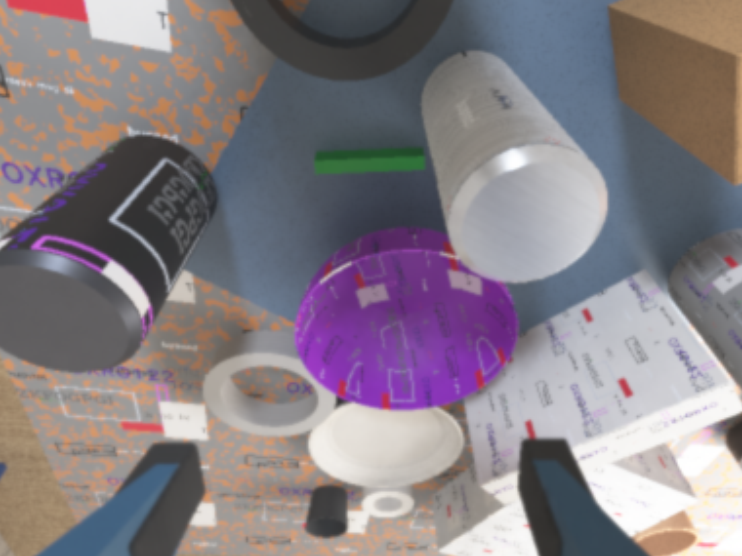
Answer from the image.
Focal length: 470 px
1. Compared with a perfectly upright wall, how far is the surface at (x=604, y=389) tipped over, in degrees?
0
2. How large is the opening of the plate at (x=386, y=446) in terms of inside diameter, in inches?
5
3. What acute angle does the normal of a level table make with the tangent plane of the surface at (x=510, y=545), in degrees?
90
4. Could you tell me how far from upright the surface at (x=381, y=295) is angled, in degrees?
90
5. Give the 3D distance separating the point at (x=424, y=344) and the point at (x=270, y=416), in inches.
6
